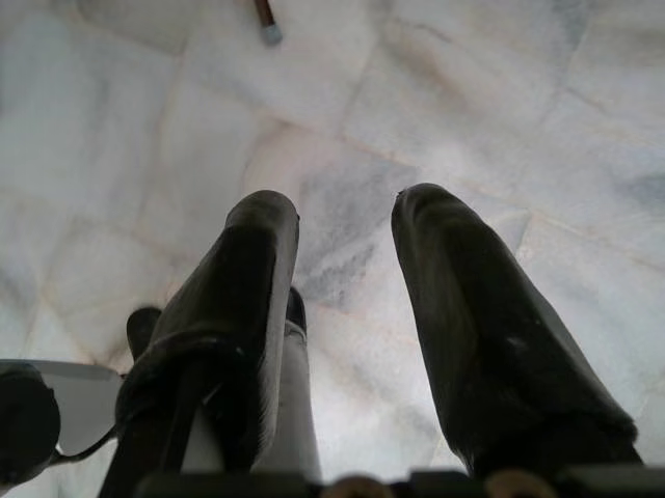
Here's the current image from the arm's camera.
[INFO] 3D distance between the spot at <339, 84> and the spot at <334, 217> (millimetres): 207
[INFO] the spot at <527, 81> range from camera (millimetres): 644
[INFO] farther from lens, the spot at <269, 414> or the spot at <45, 353>: spot at <45, 353>
[INFO] viewer distance to the spot at <334, 217> (millimetres): 652
[INFO] the spot at <527, 81> to the spot at <269, 414> dist (millimetres): 706
[INFO] the spot at <614, 138> depth (millimetres): 642
[INFO] depth at the spot at <575, 147> (millimetres): 645
